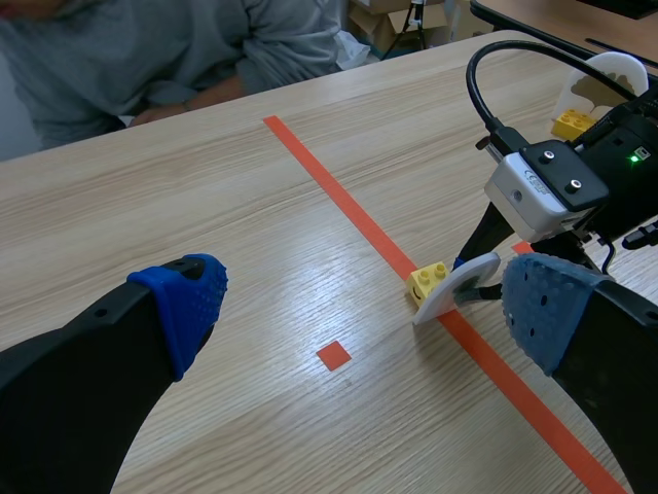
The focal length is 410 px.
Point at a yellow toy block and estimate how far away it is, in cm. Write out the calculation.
Position in the image: (424, 280)
Endpoints: (411, 295), (439, 262)
Size in pixels = sqrt((439 - 411)^2 + (295 - 262)^2) = 43 px
Physical size: about 3.7 cm
Distance from the camera = focal length * physical size / size in pixels = 410 * 3.7 / 43 = 35.3 cm
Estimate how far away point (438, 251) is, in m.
0.384
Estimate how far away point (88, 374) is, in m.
0.073
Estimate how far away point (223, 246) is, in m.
0.380
